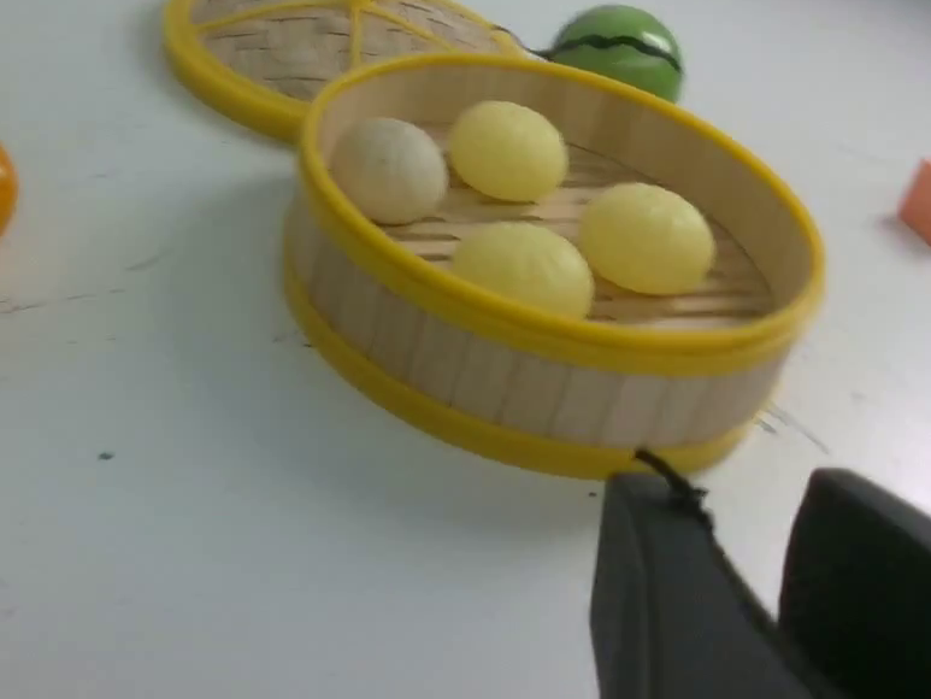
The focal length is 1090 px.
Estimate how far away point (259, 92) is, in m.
0.56
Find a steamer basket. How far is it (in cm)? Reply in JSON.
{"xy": [541, 389], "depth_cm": 38.1}
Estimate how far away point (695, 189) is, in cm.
51.4
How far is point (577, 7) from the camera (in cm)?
79.1
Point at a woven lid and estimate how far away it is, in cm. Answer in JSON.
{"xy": [274, 22], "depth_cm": 60.5}
